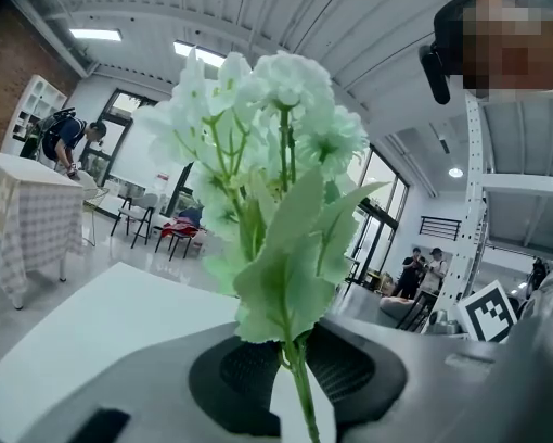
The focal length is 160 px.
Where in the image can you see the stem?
(306, 404)

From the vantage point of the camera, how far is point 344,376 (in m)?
0.059

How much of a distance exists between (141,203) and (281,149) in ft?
9.486

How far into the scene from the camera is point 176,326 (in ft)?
0.973

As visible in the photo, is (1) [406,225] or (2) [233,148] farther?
(1) [406,225]

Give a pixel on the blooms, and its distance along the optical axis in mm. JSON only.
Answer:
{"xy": [261, 123], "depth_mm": 78}

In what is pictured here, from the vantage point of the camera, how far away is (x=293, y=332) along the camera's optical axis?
73mm

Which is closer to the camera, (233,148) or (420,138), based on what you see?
(233,148)

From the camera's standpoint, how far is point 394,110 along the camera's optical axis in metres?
1.488

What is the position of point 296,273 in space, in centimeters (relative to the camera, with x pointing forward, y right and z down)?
(6.9, 0.9, 2.2)

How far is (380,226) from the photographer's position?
4.821 metres

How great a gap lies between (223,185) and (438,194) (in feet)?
23.581

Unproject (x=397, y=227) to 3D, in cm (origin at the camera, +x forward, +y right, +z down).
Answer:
(514.1, 440.5, 14.4)

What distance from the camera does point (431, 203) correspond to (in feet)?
14.453

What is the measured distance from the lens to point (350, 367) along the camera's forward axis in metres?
0.056

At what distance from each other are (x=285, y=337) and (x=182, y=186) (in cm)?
369.0

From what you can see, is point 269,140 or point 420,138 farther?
point 420,138

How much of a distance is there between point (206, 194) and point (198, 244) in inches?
114.45

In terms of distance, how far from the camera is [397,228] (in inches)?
202.32
